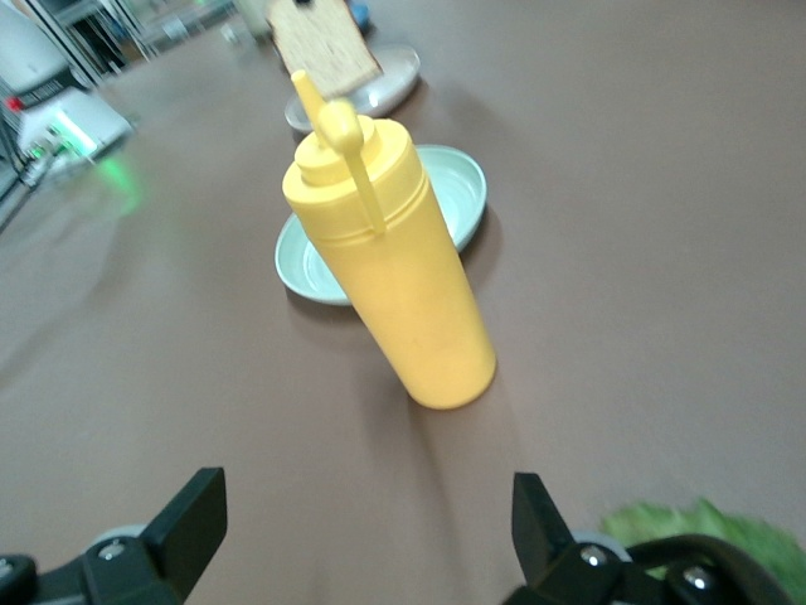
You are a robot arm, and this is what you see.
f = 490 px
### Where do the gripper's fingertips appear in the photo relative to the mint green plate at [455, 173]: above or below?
below

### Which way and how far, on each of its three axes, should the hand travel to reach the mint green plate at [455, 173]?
0.059 metres to the right / 0.147 metres up / 0.305 metres forward

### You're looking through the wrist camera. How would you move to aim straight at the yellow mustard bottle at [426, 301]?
0.021 metres to the right / 0.052 metres up

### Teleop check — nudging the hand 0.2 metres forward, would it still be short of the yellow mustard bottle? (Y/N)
N

